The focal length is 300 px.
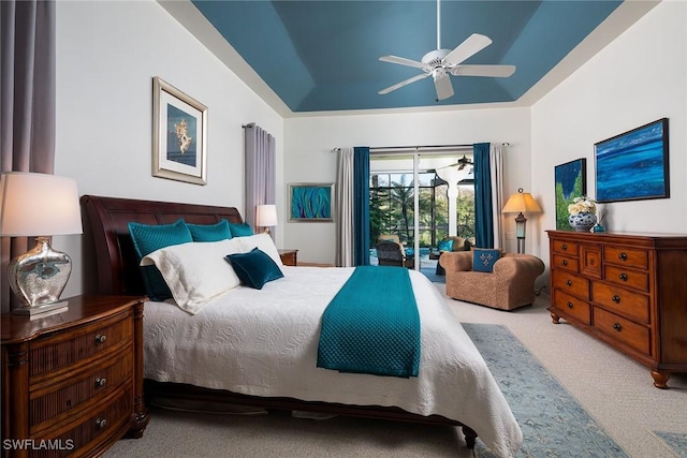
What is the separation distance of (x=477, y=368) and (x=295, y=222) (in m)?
4.23

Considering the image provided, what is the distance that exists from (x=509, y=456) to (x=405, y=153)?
4440 millimetres

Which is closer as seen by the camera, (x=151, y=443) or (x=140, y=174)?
(x=151, y=443)

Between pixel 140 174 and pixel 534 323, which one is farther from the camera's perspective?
pixel 534 323

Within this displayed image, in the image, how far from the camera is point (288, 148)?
5324 mm

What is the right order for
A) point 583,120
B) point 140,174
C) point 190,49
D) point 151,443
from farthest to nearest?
point 583,120, point 190,49, point 140,174, point 151,443

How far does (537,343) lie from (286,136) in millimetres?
4638

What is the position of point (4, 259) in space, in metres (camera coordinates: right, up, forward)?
(-1.59, -0.14, 1.41)

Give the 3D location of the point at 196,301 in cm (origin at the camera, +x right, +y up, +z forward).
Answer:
(-86, -43, 177)

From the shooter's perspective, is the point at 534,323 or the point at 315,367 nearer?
the point at 315,367

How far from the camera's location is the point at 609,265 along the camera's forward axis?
2537 mm

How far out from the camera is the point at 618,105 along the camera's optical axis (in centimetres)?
299

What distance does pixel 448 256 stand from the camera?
4320 mm

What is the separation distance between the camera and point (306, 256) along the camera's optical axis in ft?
17.4

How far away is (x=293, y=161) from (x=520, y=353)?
4.27 meters

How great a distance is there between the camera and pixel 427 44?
3391mm

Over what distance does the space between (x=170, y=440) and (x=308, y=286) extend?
1.14 meters

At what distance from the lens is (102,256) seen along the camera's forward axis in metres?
1.89

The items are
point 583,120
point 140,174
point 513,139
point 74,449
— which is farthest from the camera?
point 513,139

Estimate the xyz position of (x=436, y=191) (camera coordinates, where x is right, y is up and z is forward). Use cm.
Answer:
(163, 66, 530)

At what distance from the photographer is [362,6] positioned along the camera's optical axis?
2.86 metres

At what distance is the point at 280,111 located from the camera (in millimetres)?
4914

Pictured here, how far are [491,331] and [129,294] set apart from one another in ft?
10.4
